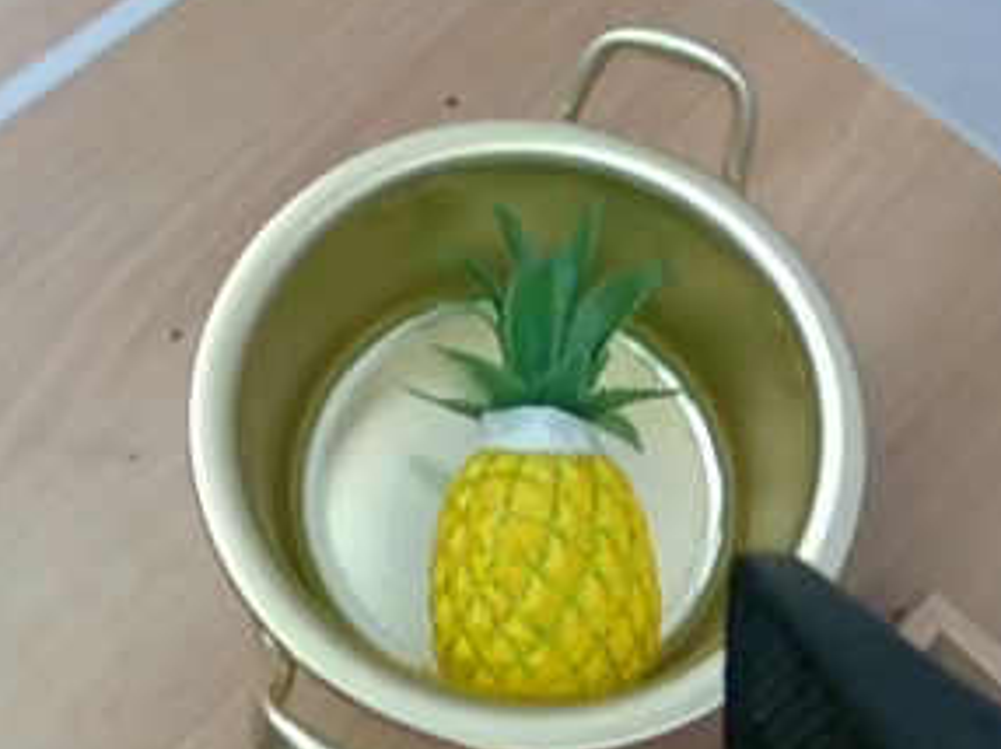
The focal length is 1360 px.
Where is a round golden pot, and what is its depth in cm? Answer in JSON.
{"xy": [320, 467], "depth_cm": 38.7}
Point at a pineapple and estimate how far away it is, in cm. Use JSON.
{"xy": [544, 561], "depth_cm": 32.6}
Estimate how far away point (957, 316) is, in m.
0.43
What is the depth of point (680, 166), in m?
0.37
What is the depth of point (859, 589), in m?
0.39
